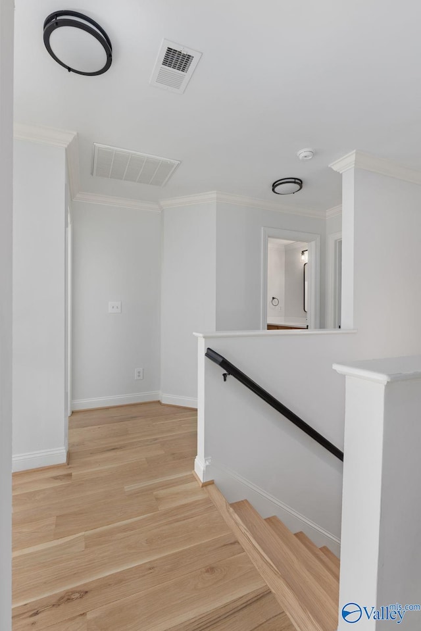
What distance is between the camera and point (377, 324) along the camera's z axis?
8.49ft

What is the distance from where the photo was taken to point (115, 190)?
3.19 meters

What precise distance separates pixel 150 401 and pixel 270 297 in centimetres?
355

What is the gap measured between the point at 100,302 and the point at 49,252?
51.1 inches

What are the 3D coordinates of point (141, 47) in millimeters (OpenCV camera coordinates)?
(-338, -1305, 1445)

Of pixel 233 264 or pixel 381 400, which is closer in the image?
pixel 381 400

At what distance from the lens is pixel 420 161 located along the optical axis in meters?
2.55

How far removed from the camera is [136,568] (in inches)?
50.9

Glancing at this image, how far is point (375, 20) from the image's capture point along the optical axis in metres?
1.31

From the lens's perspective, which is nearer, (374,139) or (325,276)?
(374,139)

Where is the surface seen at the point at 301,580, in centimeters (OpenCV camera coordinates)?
(42, 122, 137)

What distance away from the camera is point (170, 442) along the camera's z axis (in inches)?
98.7

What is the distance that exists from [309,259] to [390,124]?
1.99 metres

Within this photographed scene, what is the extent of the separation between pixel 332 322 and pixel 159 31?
11.1ft

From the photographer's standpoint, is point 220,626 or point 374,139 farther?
point 374,139

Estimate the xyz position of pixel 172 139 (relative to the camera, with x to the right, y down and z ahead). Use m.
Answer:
(-0.29, -1.34, 2.26)

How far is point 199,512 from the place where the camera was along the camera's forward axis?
5.38 ft

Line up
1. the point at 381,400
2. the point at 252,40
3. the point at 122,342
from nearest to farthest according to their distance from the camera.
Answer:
the point at 381,400
the point at 252,40
the point at 122,342

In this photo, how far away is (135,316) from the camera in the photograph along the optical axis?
11.6 feet

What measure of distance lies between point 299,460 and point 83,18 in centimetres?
286

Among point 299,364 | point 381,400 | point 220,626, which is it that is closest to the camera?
point 381,400

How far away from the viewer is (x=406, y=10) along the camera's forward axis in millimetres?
1271

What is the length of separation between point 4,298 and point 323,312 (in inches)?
152
